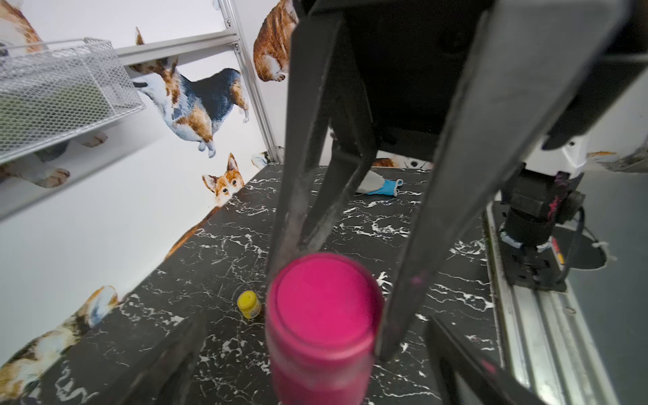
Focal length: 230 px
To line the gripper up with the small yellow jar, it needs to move 119 mm to the left.
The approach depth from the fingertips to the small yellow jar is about 210 mm.
